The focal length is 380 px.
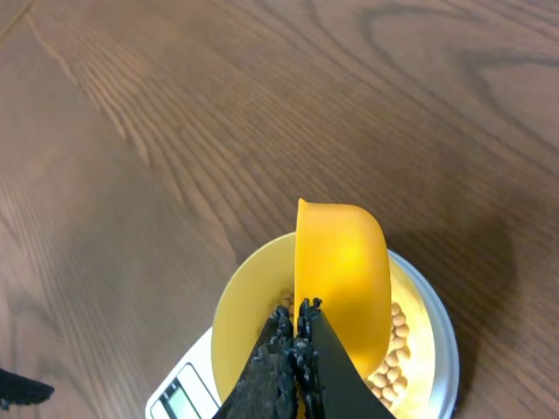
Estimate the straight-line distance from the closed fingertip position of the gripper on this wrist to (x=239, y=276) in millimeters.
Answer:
129

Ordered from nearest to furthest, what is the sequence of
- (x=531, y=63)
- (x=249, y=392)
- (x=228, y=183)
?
(x=249, y=392)
(x=531, y=63)
(x=228, y=183)

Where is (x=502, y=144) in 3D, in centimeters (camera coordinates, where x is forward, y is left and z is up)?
(26.6, -15.9, 4.6)

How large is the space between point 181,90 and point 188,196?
136 mm

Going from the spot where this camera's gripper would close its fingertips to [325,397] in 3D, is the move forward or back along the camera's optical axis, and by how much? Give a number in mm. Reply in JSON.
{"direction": "back", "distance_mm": 36}

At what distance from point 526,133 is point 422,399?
0.658ft

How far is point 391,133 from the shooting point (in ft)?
0.997

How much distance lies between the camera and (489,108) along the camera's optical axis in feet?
0.913

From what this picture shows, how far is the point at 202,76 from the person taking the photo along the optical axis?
42.0 centimetres

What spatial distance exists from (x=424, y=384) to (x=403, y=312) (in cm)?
3.4

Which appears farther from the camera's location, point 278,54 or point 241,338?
point 278,54

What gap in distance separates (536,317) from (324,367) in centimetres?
21.9

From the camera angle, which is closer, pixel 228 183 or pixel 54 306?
pixel 228 183

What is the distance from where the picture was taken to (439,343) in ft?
0.682

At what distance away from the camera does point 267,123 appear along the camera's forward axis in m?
0.360

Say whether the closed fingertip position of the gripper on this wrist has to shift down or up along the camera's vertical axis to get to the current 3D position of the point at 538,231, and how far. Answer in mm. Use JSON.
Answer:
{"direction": "up", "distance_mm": 20}

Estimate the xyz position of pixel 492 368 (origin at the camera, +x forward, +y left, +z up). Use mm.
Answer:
(226, -129, -96)

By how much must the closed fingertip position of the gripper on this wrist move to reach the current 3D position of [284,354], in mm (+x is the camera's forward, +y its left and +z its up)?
(-20, 0, 6)

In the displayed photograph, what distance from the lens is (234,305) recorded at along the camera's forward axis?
0.727 feet

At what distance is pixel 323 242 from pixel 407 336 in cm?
9.6

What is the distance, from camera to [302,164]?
32.9cm

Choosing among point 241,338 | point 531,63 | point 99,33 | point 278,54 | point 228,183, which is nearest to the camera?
point 241,338

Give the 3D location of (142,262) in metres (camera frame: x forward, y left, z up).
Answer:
(0.366, 0.132, -0.051)

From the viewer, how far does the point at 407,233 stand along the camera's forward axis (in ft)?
0.896

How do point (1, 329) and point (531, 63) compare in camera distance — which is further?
point (1, 329)

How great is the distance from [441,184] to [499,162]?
4.1 cm

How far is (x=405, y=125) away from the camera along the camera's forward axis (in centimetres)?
30.1
